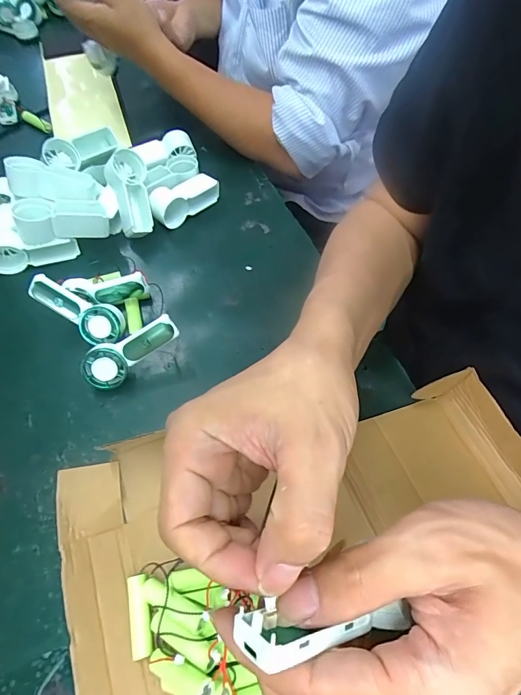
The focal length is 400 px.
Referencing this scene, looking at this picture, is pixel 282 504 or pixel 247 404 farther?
pixel 247 404

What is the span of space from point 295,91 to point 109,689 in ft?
1.935

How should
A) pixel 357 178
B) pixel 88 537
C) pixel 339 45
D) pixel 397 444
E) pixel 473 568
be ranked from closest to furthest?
pixel 473 568 < pixel 88 537 < pixel 397 444 < pixel 339 45 < pixel 357 178

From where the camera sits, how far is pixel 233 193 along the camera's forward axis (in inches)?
20.51

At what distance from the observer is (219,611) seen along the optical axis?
16.7cm

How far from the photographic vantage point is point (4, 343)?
0.408 m

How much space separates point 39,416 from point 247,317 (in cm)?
21.9

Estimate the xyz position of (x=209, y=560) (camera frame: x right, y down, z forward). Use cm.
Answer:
(-2.0, 8.5, 15.8)

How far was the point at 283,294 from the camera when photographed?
1.433 feet

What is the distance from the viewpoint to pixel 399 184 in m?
0.313

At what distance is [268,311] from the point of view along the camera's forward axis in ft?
1.401

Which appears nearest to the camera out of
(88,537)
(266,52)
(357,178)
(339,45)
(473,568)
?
(473,568)

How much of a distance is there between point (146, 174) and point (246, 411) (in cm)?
41.8

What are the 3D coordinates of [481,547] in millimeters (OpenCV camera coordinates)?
(84, 76, 151)

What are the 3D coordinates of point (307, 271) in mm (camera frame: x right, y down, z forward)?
(53, -84, 443)

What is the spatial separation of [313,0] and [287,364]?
17.32 inches

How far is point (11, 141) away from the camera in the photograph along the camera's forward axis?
607 millimetres

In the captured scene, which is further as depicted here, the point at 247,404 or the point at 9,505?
the point at 9,505

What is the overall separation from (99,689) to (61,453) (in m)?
0.172

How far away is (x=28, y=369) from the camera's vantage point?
386 millimetres

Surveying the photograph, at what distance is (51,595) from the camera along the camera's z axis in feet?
0.956

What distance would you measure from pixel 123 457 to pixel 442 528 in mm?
246

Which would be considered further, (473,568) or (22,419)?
(22,419)
